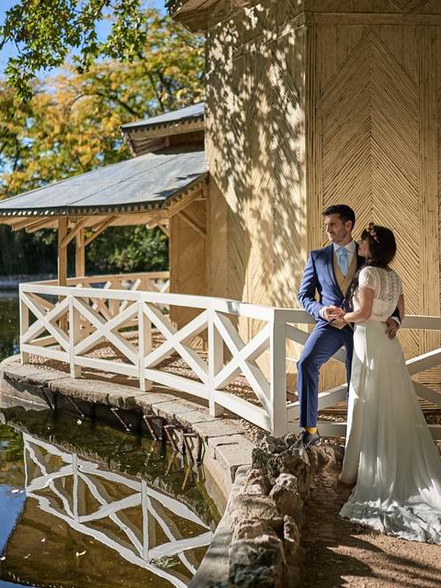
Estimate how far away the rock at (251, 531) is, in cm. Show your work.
Edge pixels: (232, 535), (274, 531)
True span ≈ 23.4 cm
Span in pixels = √((274 - 232)² + (535 - 531)²) = 42 px
Focal length ≈ 730 px
Depth = focal length × true span / span in pixels = 730 × 23.4 / 42 = 406.7 cm
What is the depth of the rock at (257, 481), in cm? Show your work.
Edge pixels: (243, 485), (270, 485)
True span ≈ 18.6 cm
Span in pixels = 270 - 243 = 27 px
Depth = focal length × true span / span in pixels = 730 × 18.6 / 27 = 502.9 cm
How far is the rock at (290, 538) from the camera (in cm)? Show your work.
Edge pixels: (289, 515), (289, 560)
True span ≈ 26.4 cm
Span in pixels = 560 - 515 = 45 px
Depth = focal length × true span / span in pixels = 730 × 26.4 / 45 = 428.3 cm
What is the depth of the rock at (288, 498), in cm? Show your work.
Edge pixels: (286, 473), (287, 515)
True span ≈ 26.9 cm
Span in pixels = √((287 - 286)² + (515 - 473)²) = 42 px
Depth = focal length × true span / span in pixels = 730 × 26.9 / 42 = 467.5 cm
